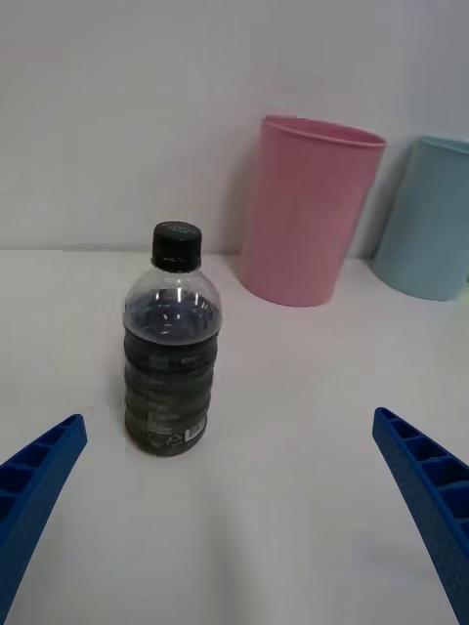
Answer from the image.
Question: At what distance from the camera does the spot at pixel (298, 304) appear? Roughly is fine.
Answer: 54 centimeters

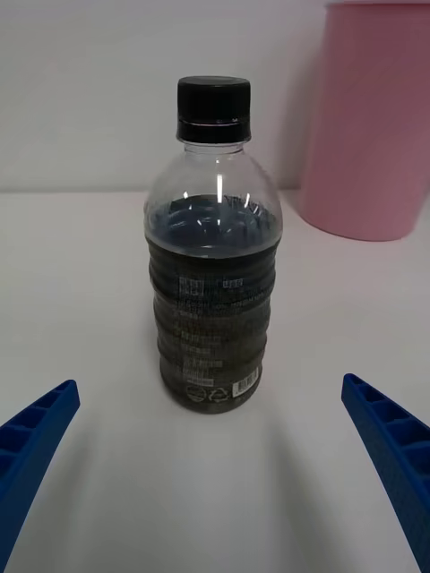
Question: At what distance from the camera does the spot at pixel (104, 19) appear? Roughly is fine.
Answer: 40 centimeters

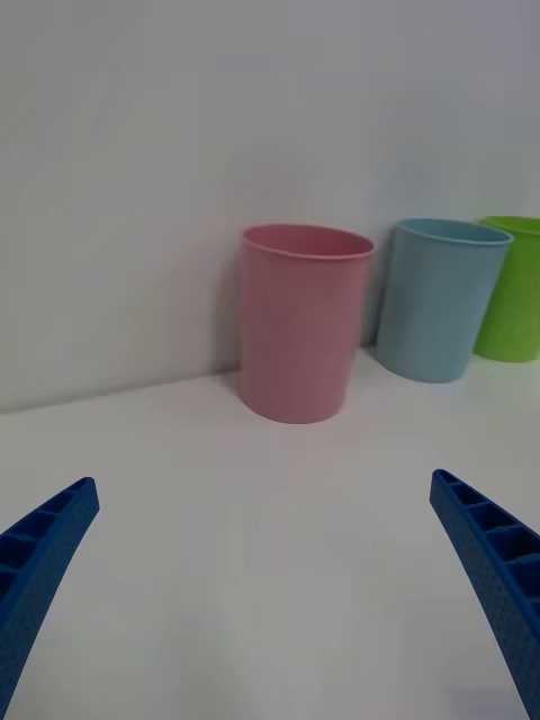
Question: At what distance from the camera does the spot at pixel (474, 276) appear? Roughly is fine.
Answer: 61 centimeters

